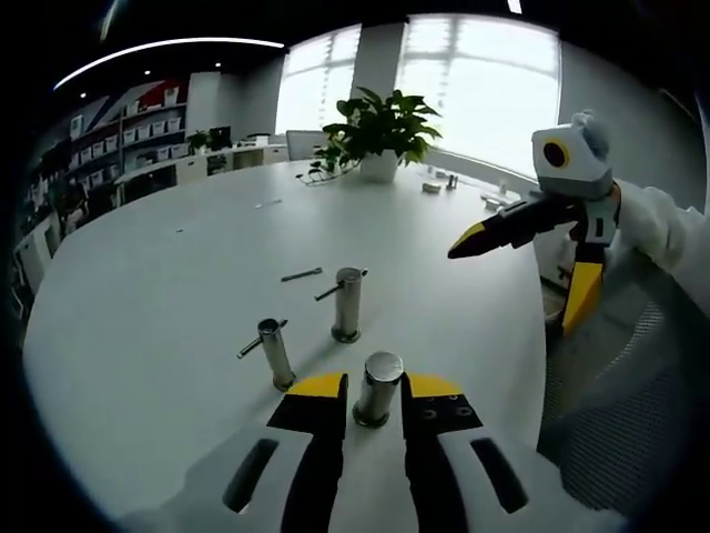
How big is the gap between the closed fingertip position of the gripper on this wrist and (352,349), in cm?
8.2

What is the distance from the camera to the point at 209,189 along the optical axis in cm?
59.0

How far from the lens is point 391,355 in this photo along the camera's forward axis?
0.381 ft

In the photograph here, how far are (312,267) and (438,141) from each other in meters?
2.40

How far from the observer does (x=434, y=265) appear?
0.34 metres

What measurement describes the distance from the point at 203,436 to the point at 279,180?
0.76 m

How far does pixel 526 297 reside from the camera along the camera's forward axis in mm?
298

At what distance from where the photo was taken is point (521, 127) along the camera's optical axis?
5.120ft

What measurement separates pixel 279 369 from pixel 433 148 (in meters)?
2.50

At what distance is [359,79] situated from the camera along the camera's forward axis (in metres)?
2.19

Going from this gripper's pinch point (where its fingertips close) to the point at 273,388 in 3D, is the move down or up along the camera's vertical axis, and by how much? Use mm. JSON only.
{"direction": "down", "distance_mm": 28}

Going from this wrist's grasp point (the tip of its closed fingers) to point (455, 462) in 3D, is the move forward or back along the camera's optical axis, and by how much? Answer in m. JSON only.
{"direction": "back", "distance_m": 0.073}

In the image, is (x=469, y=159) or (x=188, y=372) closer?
(x=188, y=372)

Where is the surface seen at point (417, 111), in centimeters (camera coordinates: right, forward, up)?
(16.4, 65.8, 55.0)

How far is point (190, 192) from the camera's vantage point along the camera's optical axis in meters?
0.56

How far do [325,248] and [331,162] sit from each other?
17.09 inches

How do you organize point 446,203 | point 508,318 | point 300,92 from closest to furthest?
point 508,318, point 446,203, point 300,92

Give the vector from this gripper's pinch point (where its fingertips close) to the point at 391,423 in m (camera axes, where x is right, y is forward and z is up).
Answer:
(0.011, 0.025, -0.048)

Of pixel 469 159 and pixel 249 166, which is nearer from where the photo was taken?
pixel 469 159

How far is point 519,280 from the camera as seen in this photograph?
0.34m

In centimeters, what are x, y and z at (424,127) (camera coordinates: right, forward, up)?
(18.3, 66.6, 48.6)

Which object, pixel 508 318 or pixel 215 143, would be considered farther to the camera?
pixel 215 143

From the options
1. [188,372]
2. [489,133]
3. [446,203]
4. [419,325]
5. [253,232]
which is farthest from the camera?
[489,133]

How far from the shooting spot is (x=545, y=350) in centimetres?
20.7

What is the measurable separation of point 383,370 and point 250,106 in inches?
215.49

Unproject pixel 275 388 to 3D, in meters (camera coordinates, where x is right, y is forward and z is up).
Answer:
(-0.070, 0.151, -0.087)

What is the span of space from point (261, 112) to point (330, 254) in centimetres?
482.0
